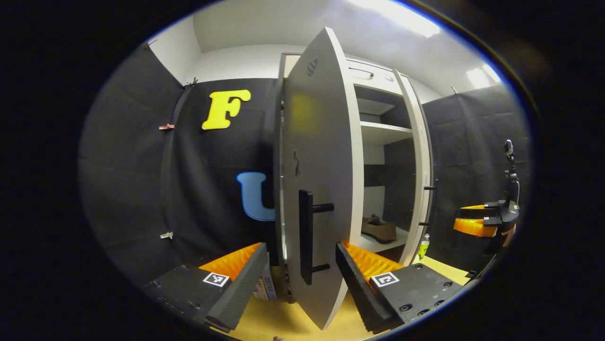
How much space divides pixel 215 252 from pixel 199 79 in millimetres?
1441

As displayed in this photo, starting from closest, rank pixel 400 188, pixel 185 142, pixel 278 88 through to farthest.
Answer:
pixel 278 88
pixel 400 188
pixel 185 142

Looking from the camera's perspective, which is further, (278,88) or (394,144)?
(394,144)

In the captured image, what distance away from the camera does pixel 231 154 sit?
0.834 meters

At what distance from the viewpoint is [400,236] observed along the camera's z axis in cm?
46.5

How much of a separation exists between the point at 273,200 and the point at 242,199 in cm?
19.1

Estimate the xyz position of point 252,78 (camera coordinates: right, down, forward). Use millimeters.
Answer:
(-376, -816, 906)

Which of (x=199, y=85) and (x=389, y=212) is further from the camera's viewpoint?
(x=199, y=85)

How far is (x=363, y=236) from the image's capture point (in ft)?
1.724

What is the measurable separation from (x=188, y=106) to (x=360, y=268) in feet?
3.964

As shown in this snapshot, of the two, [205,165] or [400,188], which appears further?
[205,165]

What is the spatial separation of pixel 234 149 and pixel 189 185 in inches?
14.86

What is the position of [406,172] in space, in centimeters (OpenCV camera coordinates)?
(44.6, -0.3, 53.5)

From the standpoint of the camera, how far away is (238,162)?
0.846m

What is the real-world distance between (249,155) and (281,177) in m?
0.551

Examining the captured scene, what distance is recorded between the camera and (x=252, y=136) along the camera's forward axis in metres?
0.877

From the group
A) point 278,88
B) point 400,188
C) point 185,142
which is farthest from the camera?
point 185,142

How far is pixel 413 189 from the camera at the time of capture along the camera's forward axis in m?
0.484

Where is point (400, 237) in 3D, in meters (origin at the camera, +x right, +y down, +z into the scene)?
(0.392, 0.292, 0.457)

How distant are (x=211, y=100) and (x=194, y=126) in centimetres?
24.6

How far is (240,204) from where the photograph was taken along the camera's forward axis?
0.836m

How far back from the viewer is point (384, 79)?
427 mm

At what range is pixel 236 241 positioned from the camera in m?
0.800
